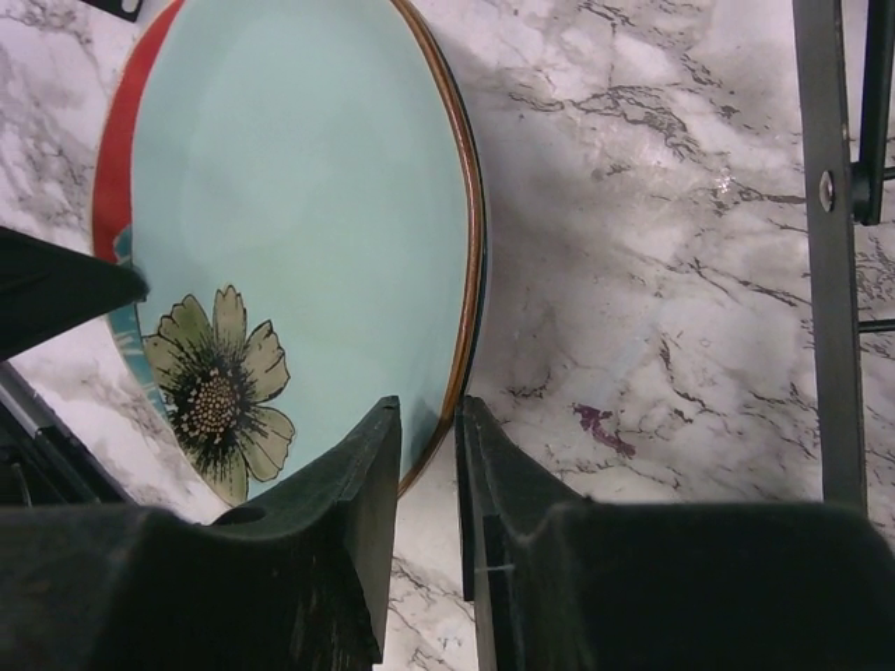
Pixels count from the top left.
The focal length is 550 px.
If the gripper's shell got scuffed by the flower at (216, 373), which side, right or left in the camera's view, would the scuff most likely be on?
left

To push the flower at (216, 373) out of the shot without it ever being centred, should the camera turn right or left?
right

